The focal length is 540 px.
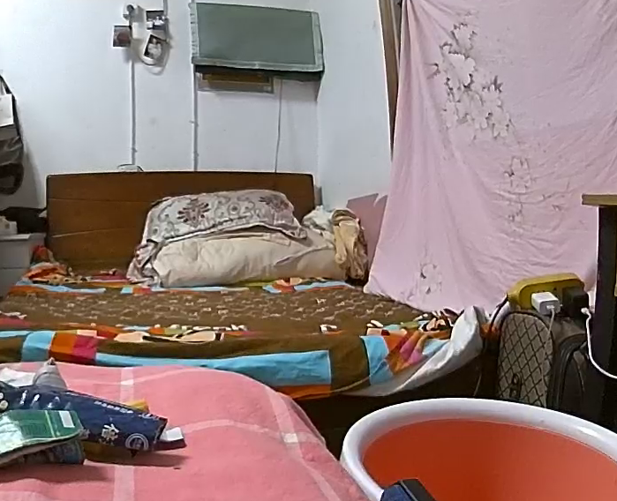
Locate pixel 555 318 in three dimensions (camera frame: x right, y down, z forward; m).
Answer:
(0.464, 0.105, 0.925)

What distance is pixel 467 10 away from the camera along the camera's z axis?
1.671 meters

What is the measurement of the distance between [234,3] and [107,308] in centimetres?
210.9

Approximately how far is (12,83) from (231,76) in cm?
120.3

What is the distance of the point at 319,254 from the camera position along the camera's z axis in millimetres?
2427

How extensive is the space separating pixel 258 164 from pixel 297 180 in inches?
9.15

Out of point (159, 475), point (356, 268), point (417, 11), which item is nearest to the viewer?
point (159, 475)

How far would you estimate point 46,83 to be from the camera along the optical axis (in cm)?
259.7

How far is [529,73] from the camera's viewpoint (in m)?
1.418

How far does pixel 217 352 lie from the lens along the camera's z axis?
2.917 ft

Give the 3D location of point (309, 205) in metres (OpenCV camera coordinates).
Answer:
(0.010, -0.245, 2.967)

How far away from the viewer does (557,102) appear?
51.95 inches

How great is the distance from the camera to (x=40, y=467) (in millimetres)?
217

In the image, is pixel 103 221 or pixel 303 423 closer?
pixel 303 423

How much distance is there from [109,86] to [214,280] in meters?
1.318

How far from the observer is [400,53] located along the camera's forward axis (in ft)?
7.050

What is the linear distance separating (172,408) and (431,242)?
64.47 inches

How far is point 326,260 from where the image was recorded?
2.427m

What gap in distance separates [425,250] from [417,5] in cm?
95.2

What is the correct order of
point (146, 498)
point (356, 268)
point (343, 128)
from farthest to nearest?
point (343, 128) → point (356, 268) → point (146, 498)

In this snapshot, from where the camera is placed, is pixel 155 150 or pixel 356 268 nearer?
pixel 356 268

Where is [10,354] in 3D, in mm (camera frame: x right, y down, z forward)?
(-464, 159, 749)

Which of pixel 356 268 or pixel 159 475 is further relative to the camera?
pixel 356 268
